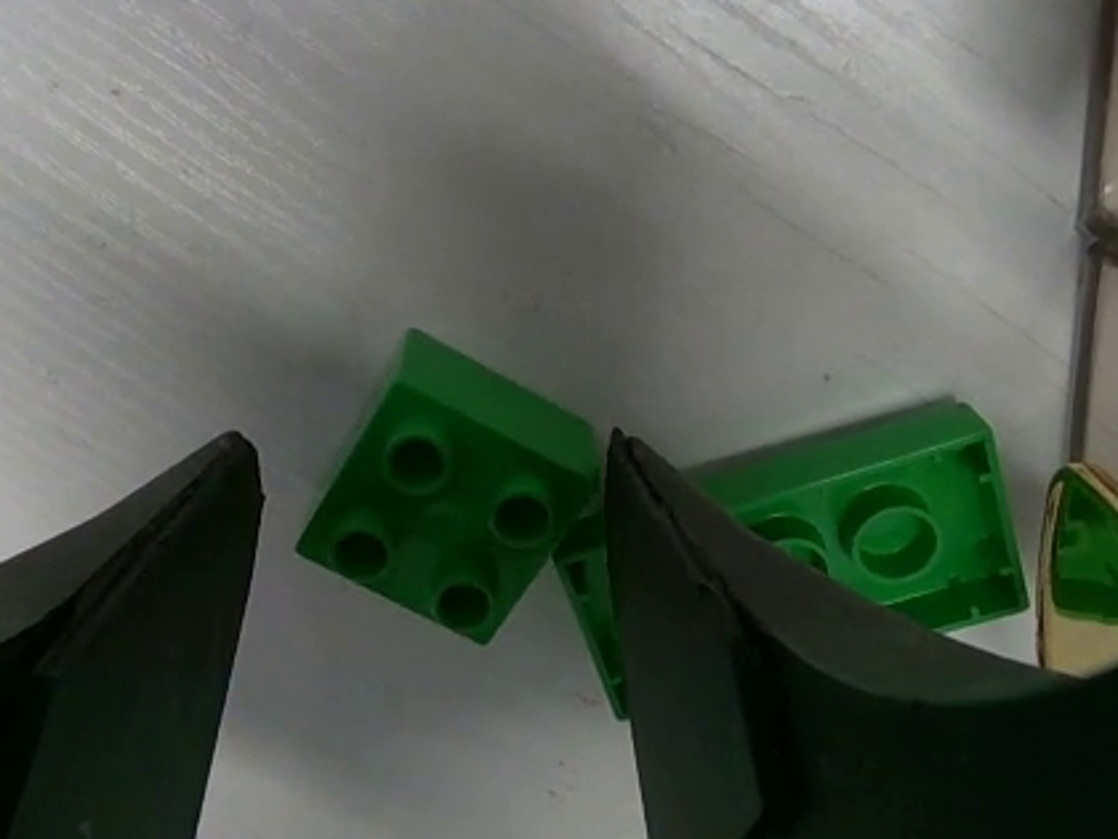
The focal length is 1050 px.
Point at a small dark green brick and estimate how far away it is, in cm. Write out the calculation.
Pixel: (448, 528)
Opposite edges: (411, 611), (528, 390)
Size in the image = √((528 - 411)² + (611 - 390)²) = 250 px
Real size ≈ 3.6 cm
Depth = focal length × real size / size in the image = 1050 × 3.6 / 250 = 15.1 cm
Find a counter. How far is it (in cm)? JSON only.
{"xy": [22, 9], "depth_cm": 13.9}
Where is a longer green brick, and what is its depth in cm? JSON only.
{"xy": [847, 536], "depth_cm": 15.1}
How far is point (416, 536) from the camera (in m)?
0.145
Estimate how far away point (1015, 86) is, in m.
0.138
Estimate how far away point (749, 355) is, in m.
0.153
